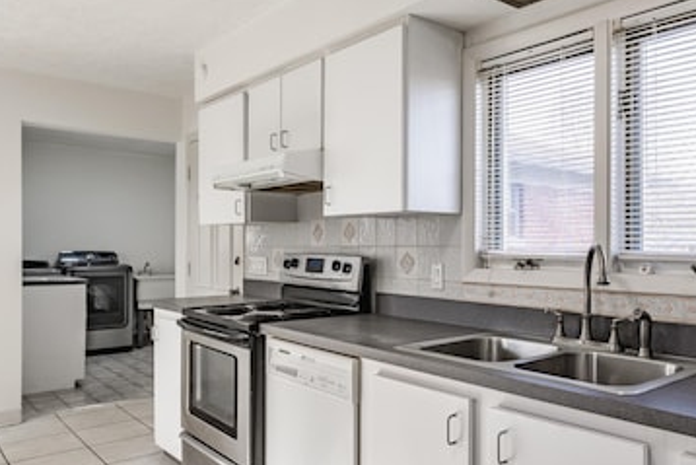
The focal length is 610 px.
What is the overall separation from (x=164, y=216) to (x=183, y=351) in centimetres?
479

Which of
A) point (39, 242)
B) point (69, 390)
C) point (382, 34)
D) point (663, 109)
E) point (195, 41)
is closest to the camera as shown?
point (663, 109)

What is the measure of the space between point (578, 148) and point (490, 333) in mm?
754

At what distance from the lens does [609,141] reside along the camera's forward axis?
1991 millimetres

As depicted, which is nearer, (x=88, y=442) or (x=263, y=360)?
(x=263, y=360)

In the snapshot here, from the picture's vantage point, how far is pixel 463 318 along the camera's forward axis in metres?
2.42

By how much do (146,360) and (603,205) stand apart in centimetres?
535

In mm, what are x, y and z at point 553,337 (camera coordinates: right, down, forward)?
(718, 367, 2034)

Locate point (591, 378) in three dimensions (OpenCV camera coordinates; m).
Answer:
(0.78, 0.47, 1.85)

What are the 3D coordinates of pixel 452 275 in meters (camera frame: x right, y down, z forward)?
(0.45, 0.18, 2.52)

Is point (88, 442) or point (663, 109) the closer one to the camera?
point (663, 109)

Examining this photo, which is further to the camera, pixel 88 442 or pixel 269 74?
pixel 88 442

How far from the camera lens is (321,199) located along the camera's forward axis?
11.1 ft

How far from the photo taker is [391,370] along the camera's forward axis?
190 centimetres

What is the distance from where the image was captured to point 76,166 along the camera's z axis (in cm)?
708

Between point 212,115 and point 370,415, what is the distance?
2331 mm

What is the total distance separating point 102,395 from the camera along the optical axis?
5.02 metres

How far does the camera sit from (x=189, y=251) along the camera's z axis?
503 centimetres

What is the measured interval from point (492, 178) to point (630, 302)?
81cm

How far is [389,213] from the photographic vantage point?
2457mm

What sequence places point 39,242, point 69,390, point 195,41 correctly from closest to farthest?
point 195,41 < point 69,390 < point 39,242

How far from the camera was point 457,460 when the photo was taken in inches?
64.3

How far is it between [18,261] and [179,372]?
6.33ft
